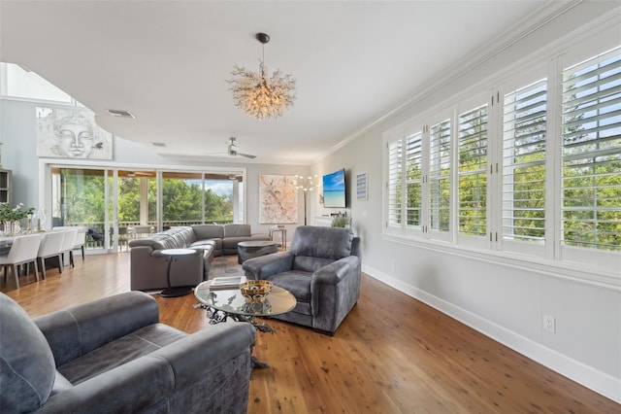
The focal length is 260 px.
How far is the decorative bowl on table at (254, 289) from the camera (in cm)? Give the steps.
Edge pixels: (239, 289), (271, 289)
True span: about 23.3 cm
Span in the image = 271 - 239 = 32 px
Depth = focal length * true span / span in the image = 260 * 23.3 / 32 = 189.3 cm
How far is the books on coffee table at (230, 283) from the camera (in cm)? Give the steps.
Edge pixels: (209, 283), (246, 280)
True span: about 32.5 cm
Span in the image = sqrt((246 - 209)^2 + (283 - 280)^2) = 37 px
Depth = focal length * true span / span in the image = 260 * 32.5 / 37 = 228.4 cm
